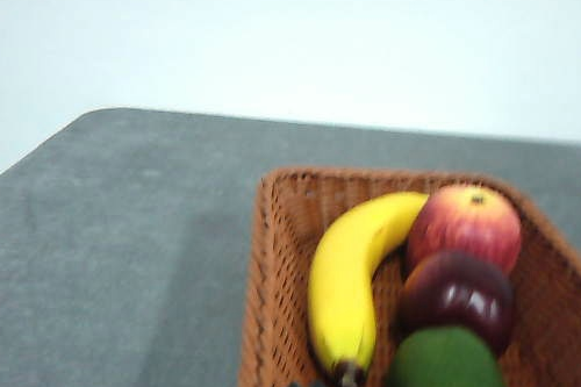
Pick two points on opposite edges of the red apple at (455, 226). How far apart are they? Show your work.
Actual size: about 6.5 cm
Edge pixels: (414, 223), (520, 232)
Size in the image = sqrt((520 - 414)^2 + (232 - 223)^2) = 106 px
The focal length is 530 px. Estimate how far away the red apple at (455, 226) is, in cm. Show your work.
Depth = focal length * actual size / size in the image = 530 * 6.5 / 106 = 32.5 cm
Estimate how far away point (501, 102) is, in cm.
68.9
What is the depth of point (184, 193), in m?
0.49
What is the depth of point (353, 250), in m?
0.32
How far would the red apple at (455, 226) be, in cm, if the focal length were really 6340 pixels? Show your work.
Depth = focal length * actual size / size in the image = 6340 * 6.5 / 106 = 388.8 cm
